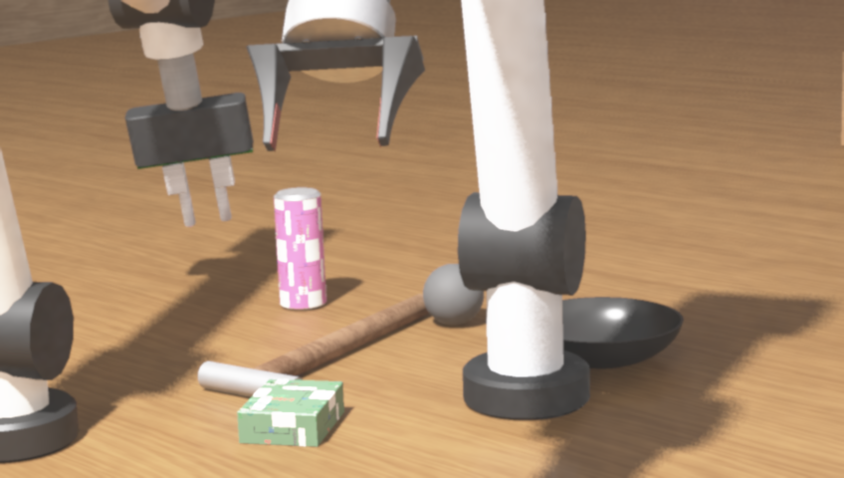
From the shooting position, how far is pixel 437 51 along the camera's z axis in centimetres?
419.8

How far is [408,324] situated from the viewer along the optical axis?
175.4 centimetres

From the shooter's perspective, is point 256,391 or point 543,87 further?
point 256,391

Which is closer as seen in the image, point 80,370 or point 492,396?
point 492,396

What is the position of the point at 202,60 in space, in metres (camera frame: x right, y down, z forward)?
(-0.575, -0.468, 4.193)

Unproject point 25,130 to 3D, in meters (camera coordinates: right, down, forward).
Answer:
(-0.783, -0.213, 3.157)

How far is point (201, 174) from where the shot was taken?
264.3 cm

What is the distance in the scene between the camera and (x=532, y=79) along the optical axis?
4.477ft

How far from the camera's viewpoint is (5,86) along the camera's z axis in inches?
150.77

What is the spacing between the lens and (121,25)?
5.810ft

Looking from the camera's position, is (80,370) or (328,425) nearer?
(328,425)

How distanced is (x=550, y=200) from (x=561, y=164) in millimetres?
1202

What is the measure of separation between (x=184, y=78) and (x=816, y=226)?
875 millimetres

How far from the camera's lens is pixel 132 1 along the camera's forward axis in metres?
1.686

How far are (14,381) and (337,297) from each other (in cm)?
54.7

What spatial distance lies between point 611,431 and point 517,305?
140 mm

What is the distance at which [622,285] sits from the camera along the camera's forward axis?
187.8cm
